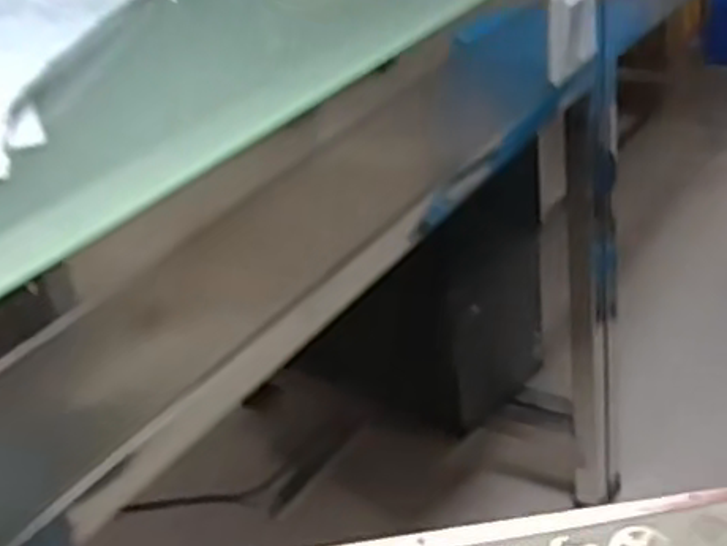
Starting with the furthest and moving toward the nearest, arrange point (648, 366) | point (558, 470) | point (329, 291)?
point (648, 366)
point (558, 470)
point (329, 291)

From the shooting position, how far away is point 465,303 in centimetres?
113.2

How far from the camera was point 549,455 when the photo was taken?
122.2 centimetres

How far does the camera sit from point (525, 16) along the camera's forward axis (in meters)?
0.793

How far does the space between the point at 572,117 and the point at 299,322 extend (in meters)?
0.455

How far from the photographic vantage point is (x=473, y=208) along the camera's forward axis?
3.505ft

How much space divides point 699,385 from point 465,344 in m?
0.912

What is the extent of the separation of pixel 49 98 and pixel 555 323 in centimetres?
84.8

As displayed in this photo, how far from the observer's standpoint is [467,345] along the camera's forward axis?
116.8 centimetres

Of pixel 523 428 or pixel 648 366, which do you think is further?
pixel 648 366

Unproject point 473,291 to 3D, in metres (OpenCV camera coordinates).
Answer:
(0.129, 0.022, 1.135)

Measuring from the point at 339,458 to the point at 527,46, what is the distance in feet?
2.175

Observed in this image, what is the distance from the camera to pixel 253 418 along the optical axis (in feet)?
4.829

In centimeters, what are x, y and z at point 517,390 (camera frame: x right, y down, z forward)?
(20.3, 15.4, 127.4)

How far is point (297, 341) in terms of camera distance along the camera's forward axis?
0.635 metres

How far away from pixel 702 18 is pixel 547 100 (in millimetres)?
1475

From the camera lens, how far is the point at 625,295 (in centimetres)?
210.0

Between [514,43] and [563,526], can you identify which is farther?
[514,43]

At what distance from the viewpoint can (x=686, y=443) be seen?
1871 mm

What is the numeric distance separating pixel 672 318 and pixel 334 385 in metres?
0.858

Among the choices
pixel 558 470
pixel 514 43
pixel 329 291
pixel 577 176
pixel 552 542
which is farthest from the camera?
pixel 558 470

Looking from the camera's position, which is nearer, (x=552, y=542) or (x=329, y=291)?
(x=552, y=542)

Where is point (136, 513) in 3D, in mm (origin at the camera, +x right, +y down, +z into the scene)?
(-259, 277, 1161)
